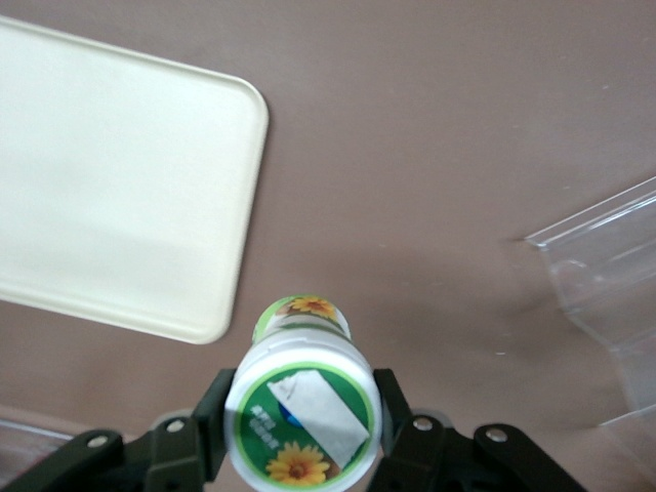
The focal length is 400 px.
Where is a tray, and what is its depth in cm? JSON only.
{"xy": [113, 174], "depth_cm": 38.5}
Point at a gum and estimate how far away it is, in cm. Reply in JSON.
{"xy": [300, 413], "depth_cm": 13.1}
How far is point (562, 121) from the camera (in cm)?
37.0
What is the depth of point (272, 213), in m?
0.393
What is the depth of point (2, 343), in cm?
42.7
